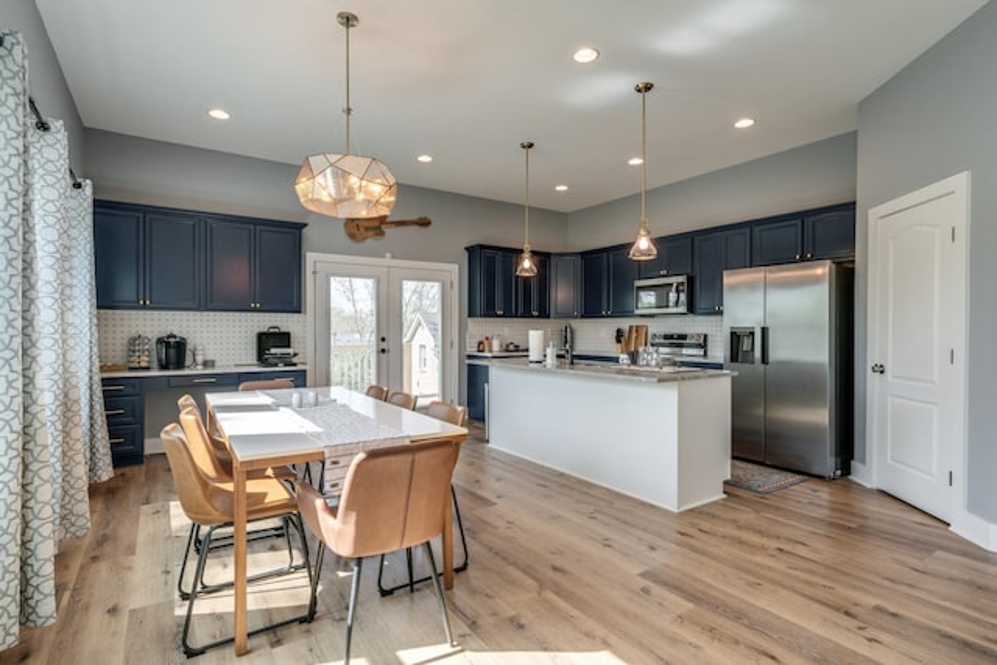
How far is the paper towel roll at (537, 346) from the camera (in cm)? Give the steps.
Edge pixels: (535, 329), (536, 363)
Actual size: about 32.7 cm
Size in the image = sqrt((536 - 535)^2 + (363 - 329)^2) = 34 px
Focal length: about 520 px
Distance = focal length * actual size / size in the image = 520 * 32.7 / 34 = 500.1 cm
